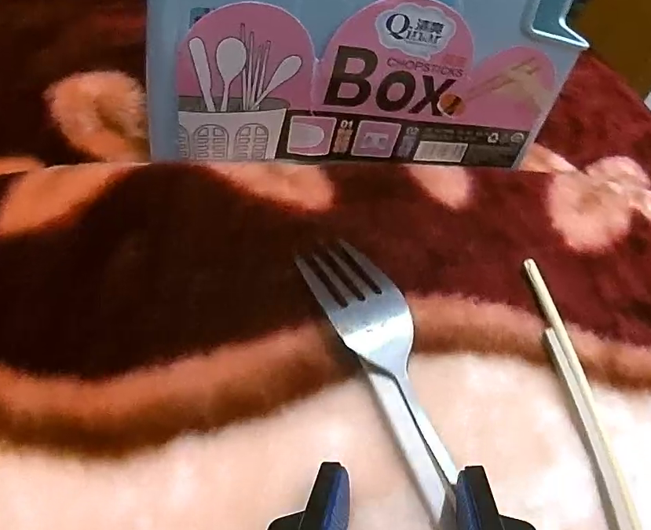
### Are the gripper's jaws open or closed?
The gripper's jaws are open, with a gap between them.

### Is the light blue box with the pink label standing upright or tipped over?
The light blue box is standing upright.

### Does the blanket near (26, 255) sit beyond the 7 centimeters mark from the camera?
Yes

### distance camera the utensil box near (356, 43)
Approximately 16.8 centimeters

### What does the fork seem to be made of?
Shiny metal

